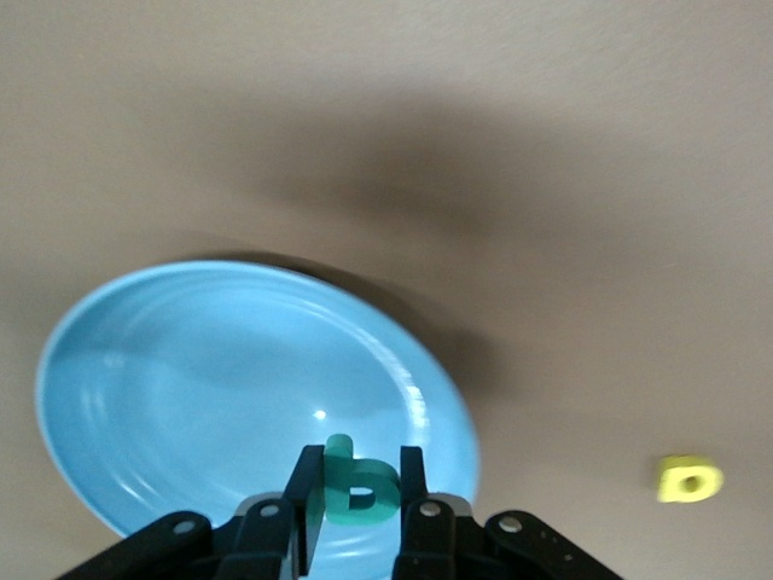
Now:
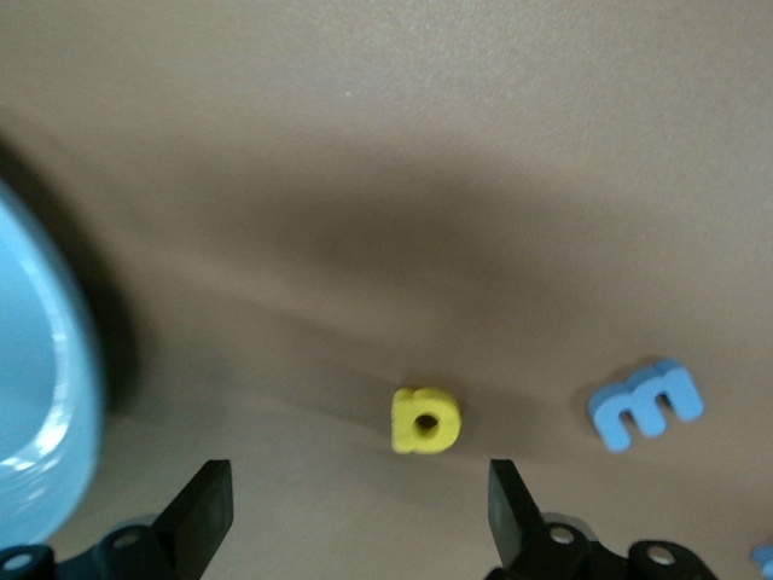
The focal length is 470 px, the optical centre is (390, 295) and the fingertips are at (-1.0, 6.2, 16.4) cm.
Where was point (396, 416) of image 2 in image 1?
[666, 478]
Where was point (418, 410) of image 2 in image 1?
[686, 473]
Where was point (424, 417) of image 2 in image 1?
[689, 478]
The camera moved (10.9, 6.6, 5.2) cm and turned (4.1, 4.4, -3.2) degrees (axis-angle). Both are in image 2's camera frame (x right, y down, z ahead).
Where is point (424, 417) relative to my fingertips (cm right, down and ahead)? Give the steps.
Match in image 1: (689, 478)
Lens distortion: small
With the camera's turn undone = (689, 478) rotated by (-4.1, -4.4, 3.2) degrees = (638, 524)
Disparity in x = 638 - 424 = 214 px
Pixels from centre = 638 - 390 = 248 px
Depth = (focal length * move right - pixels from centre * move ahead) / disparity = (470 * 10.9 - 248 * 5.2) / 214 = (5123 - 1289.6) / 214 = 3833.4 / 214 = 17.9 cm
Right of the camera = (x - centre x) * depth / focal length = (424 - 390) * 17.9 / 470 = 1.3 cm
Down from the camera = (y - centre y) * depth / focal length = (417 - 295) * 17.9 / 470 = 4.6 cm
From the fingertips = (right, down, depth) - fingertips = (1.3, 4.6, 17.9) - (-1.0, 6.2, 16.4) = (2.3, -1.6, 1.5) cm
Is that point where the fingertips would close? no
